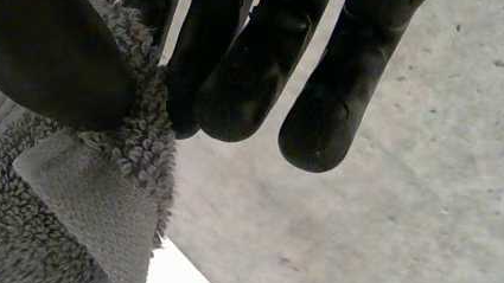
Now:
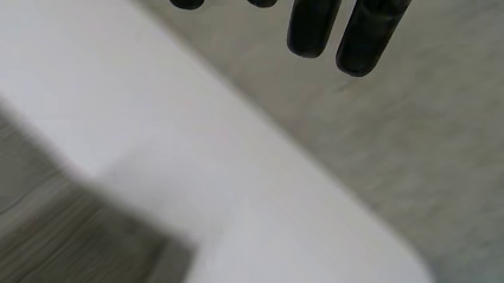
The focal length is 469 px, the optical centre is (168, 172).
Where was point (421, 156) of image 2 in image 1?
out of view
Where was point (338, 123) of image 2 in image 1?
out of view
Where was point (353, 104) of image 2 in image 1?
[282, 281]
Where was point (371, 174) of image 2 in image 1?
out of view
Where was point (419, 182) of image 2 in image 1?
out of view
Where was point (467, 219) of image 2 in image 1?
out of view
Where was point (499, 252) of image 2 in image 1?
out of view
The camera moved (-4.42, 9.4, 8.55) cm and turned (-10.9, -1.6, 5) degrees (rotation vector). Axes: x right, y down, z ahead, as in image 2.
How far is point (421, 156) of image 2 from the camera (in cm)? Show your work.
In image 1: out of view, so can't triangulate
Depth ≈ 56.0 cm
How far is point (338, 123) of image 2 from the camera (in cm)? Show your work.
In image 1: out of view, so can't triangulate
Depth ≈ 58.4 cm
